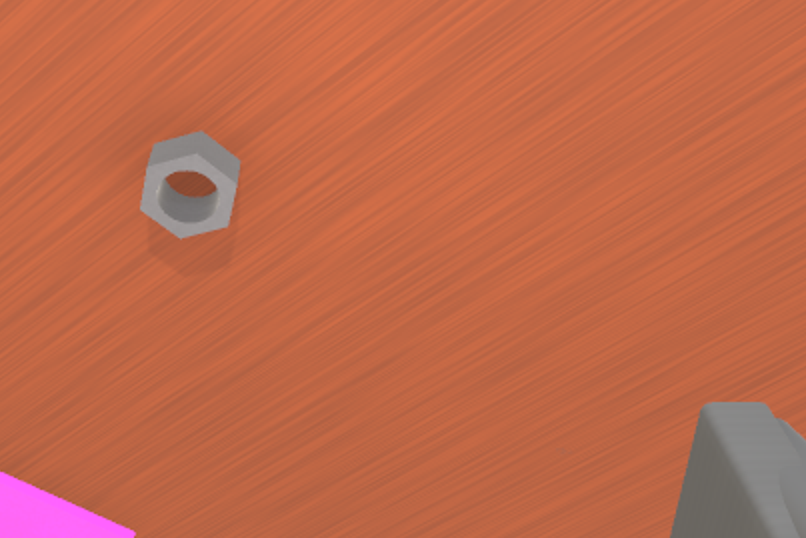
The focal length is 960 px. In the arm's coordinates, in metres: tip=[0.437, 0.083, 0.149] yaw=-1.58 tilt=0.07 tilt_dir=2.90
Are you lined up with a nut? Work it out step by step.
Nut: at (181, 207)
Where the gripper would land: (311, 146)
Gap right in the image ≈ -0.019 m
Gap up in the image ≈ -0.008 m
Image right, in the arm's axes = (cos(yaw), sin(yaw)) = (cos(-1.58), sin(-1.58)) = (-0.009, -1.000)
Image up, in the arm's axes = (-sin(yaw), cos(yaw)) = (1.000, -0.009)
Move = gap right × image right + gap up × image up = -0.019 × (-0.009, -1.000) + (-0.008) × (1.000, -0.009) = (-0.008, 0.019) m
Goal = tip + move = (0.437, 0.083) + (-0.008, 0.019) = (0.429, 0.102) m
Length of the move = √((-0.008)² + 0.019²) = 0.021 m
Lined up (within 0.02 m)? 0.021 ≥ 0.02, so no
